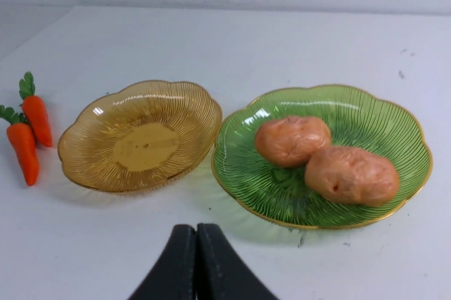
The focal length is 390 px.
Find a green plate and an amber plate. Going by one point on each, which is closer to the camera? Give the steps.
Green plate: at (371, 123), depth ≈ 51.5 cm
Amber plate: at (137, 141), depth ≈ 57.3 cm
Depths: 51.5 < 57.3
Closer: green plate
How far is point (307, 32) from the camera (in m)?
0.752
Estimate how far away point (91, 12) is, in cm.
106.9
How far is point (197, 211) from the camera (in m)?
0.493
